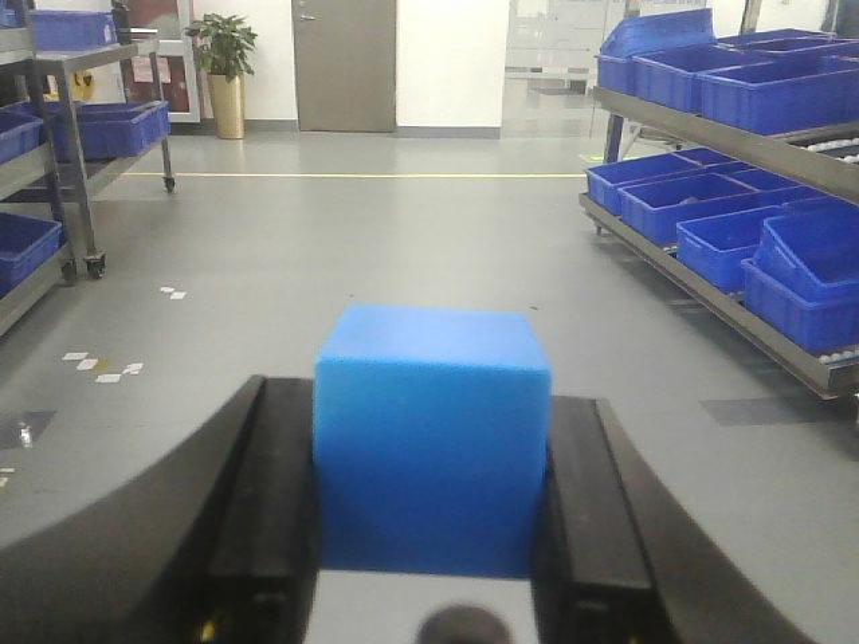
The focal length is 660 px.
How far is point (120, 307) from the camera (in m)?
2.50
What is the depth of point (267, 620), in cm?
7.8
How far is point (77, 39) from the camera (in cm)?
314.0
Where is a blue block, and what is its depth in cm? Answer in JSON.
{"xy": [431, 396], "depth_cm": 9.1}
